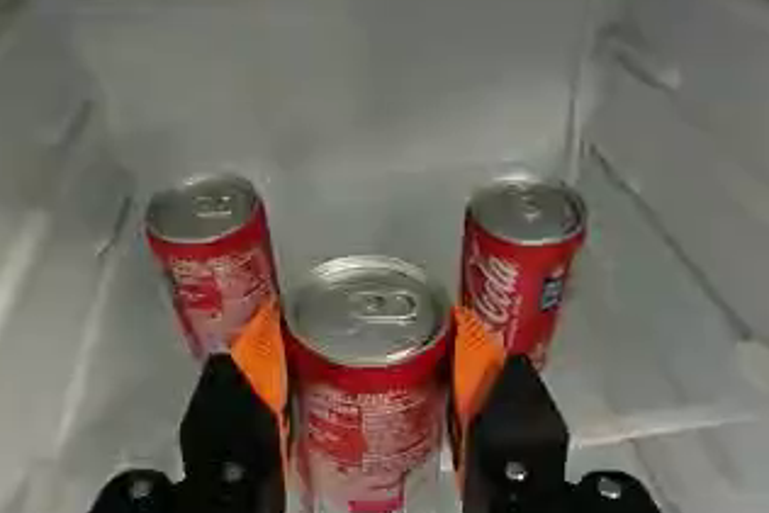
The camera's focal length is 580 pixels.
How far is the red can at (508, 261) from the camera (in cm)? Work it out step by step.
Real span ~ 4.9 cm
Endpoints: (462, 247), (565, 279)
Apparent span = sqrt((565 - 462)**2 + (279 - 247)**2) = 108 px
Distance from the camera = focal length * real span / apparent span = 580 * 4.9 / 108 = 26.3 cm
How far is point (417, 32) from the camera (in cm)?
42.8
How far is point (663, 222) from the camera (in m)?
0.40
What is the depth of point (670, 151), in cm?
38.5
